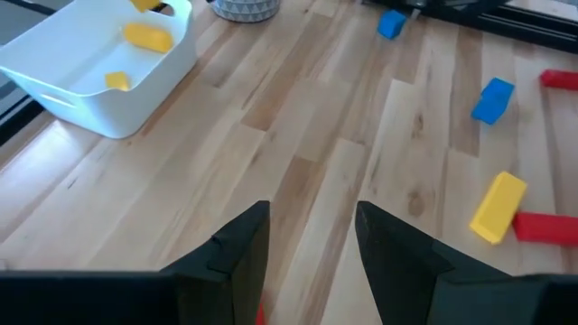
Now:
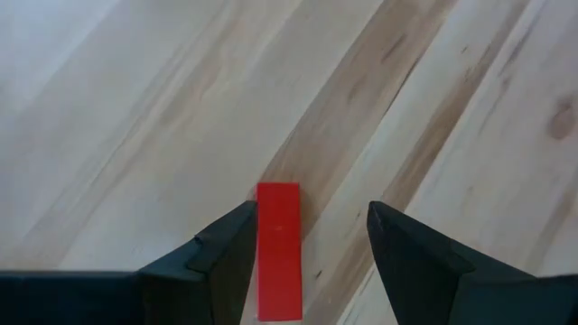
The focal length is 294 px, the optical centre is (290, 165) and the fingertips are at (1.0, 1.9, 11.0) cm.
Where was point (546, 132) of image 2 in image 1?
[408, 212]
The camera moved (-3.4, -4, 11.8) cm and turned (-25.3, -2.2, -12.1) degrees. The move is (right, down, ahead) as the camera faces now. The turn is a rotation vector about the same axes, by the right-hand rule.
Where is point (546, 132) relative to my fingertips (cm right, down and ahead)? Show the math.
Same point in image 1: (408, 212)
Lens distortion: small
With the camera's turn undone = (408, 212) rotated by (25.3, 2.2, 12.1) degrees = (424, 106)
Parallax in x = 424 - 546 = -122 px
Pixels from centre = 424 - 290 = 134 px
Depth = (focal length × move right - pixels from centre × move ahead) / parallax = (294 × (-3.4) - 134 × 11.8) / (-122) = (-999.6 - 1581.2) / (-122) = -2580.8 / (-122) = 21.2 cm
Right of the camera ≈ 18.8 cm
Down from the camera ≈ -2.4 cm
From the fingertips = (right, down, depth) - fingertips = (18.8, -2.4, 21.2) - (1.0, 1.9, 11.0) = (17.8, -4.3, 10.2) cm
If I closed now, would that point be between the fingertips? no
